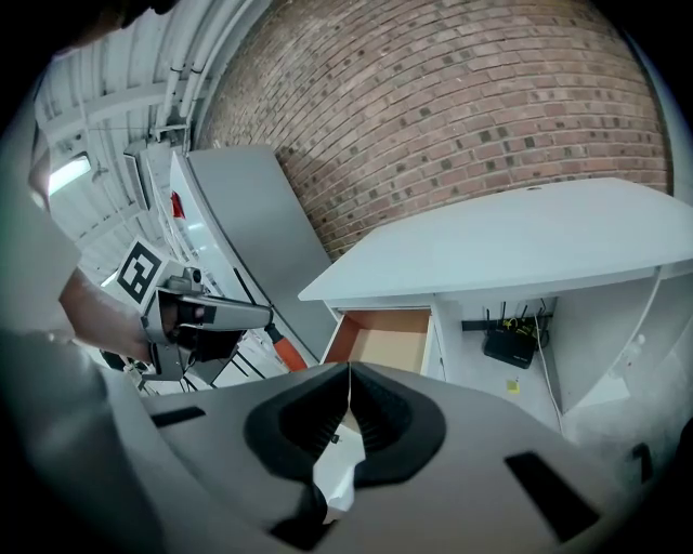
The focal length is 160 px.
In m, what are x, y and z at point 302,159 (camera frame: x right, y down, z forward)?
(-0.273, -0.716, 0.828)

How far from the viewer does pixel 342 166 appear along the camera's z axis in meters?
0.76

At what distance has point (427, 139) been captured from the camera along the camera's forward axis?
51.7cm

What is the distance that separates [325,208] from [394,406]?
3.391ft

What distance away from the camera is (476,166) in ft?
1.58

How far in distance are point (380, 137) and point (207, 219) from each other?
0.83m

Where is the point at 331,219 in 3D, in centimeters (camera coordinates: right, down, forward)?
(-10.3, -37.5, 97.8)

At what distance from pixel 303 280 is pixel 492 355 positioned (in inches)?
43.40

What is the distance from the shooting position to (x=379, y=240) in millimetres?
601

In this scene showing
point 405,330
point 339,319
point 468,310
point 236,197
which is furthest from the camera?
point 468,310

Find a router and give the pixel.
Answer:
[506, 344]

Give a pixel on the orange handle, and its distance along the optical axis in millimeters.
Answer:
(286, 351), 187 millimeters

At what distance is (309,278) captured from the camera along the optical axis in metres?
0.94

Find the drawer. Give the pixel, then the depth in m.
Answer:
(383,334), 0.517 m

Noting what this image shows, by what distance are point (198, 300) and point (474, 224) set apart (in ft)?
1.83

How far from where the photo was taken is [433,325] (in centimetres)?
34.2

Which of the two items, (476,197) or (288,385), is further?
(476,197)

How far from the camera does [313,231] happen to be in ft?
3.34

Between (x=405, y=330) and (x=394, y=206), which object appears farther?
(x=394, y=206)

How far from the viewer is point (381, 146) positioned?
0.62m
